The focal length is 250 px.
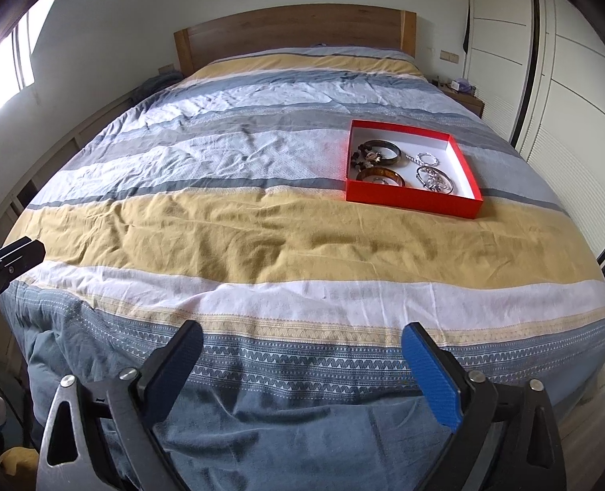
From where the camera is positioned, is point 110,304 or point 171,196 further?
point 171,196

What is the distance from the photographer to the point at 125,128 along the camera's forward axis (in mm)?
778

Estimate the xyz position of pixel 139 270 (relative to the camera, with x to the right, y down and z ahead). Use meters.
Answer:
(-0.211, 0.031, 0.266)

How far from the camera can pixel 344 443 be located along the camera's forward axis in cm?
14.4

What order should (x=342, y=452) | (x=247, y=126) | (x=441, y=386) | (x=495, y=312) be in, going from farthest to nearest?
(x=247, y=126) > (x=495, y=312) > (x=342, y=452) > (x=441, y=386)

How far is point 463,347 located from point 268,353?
0.178 meters

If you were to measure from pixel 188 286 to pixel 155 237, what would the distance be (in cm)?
11.0

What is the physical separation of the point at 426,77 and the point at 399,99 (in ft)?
4.363

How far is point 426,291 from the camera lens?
0.224 meters

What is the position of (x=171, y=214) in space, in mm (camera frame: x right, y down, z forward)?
(-200, -49, 337)

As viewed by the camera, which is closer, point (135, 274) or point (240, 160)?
point (135, 274)

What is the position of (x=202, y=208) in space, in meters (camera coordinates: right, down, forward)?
(-0.148, -0.057, 0.343)

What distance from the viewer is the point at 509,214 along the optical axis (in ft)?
0.951

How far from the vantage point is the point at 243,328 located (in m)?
0.210

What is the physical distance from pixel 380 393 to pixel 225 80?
1.492 m

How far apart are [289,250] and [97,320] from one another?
26.3 cm

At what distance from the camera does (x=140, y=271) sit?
0.871 feet

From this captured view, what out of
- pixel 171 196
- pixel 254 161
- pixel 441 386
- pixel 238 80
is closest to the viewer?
pixel 441 386

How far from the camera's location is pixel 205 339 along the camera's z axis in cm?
21.0

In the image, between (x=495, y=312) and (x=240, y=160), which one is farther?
(x=240, y=160)

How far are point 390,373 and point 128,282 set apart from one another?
31.2 cm

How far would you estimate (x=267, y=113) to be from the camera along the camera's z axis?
1.974 ft

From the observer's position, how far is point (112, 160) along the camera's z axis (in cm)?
54.7
